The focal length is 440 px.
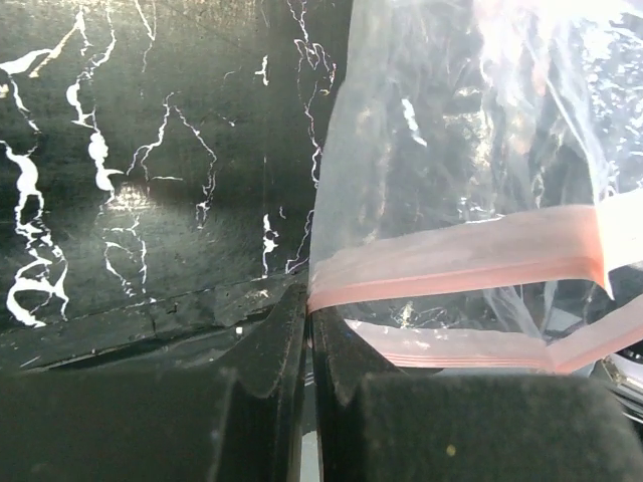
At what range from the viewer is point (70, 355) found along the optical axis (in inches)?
9.51

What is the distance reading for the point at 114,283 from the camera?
23.9 cm

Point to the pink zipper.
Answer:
(459, 252)

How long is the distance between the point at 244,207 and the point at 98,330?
0.363 ft

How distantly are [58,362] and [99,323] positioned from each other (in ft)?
0.099

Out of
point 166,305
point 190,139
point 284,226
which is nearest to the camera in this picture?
point 190,139

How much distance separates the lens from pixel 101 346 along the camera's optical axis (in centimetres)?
25.0

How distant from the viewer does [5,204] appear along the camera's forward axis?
0.199 m

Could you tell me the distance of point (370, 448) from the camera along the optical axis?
0.109 ft

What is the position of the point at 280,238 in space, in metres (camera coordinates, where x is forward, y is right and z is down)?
(0.294, -0.027, -0.002)

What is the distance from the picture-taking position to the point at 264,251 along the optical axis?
29.0 cm

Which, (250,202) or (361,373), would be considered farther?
(250,202)

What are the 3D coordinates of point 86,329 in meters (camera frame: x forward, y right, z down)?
(0.241, -0.132, 0.050)

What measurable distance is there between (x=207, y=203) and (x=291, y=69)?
95mm

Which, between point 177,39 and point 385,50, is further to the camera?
point 385,50

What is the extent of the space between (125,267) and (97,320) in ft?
0.116

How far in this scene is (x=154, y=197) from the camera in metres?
0.238

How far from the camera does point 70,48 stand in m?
0.196
